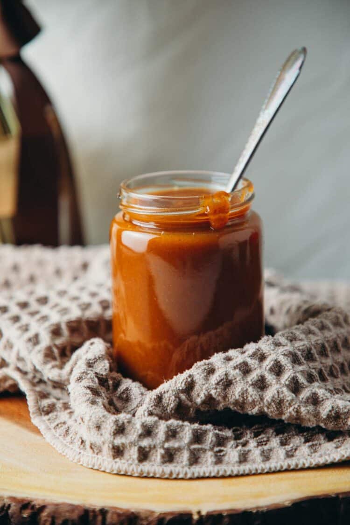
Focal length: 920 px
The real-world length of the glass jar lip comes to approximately 6.6 centimeters.
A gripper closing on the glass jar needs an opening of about 7.1 centimeters.
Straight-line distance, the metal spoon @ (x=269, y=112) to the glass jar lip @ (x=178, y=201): 6.1 centimeters.
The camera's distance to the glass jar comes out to 42.4 centimeters.
